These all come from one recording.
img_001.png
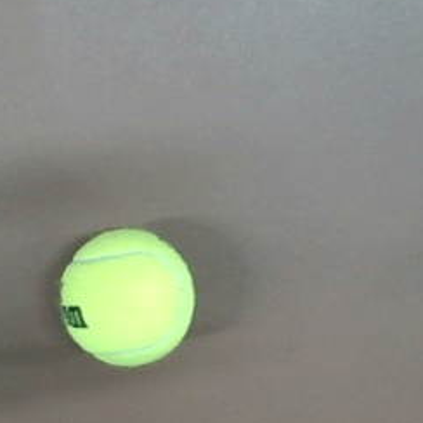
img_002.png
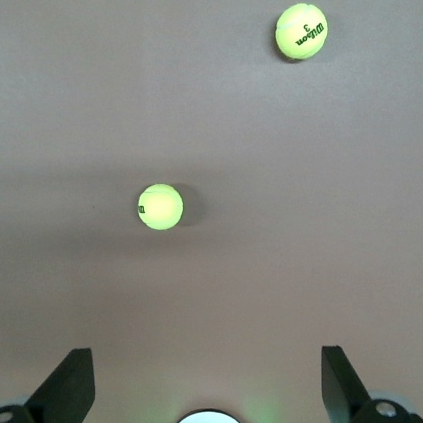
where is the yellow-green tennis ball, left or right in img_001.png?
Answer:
Left
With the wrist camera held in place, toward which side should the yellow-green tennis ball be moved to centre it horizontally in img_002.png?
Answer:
Left
